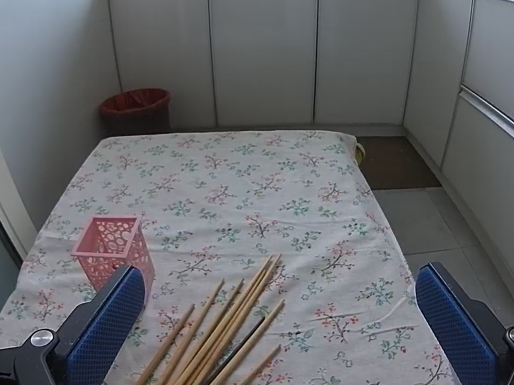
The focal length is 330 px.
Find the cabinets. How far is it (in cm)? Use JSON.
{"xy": [264, 47], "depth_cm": 118.2}
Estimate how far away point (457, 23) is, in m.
0.864
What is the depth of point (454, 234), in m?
0.929
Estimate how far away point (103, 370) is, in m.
0.074
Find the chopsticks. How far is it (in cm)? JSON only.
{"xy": [205, 353], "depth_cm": 32.6}
